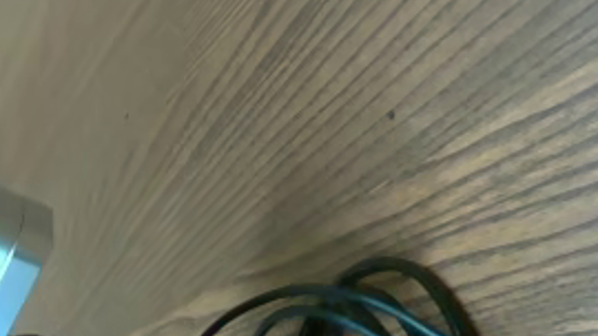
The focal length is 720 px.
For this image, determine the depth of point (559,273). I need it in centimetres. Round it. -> Estimated at 22 centimetres.
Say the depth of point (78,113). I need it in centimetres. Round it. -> 57 centimetres.
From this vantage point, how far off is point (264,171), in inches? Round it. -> It's about 14 inches away.
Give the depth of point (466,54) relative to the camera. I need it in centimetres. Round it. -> Approximately 25 centimetres.
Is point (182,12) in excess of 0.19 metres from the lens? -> yep
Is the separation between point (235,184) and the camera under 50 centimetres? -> yep
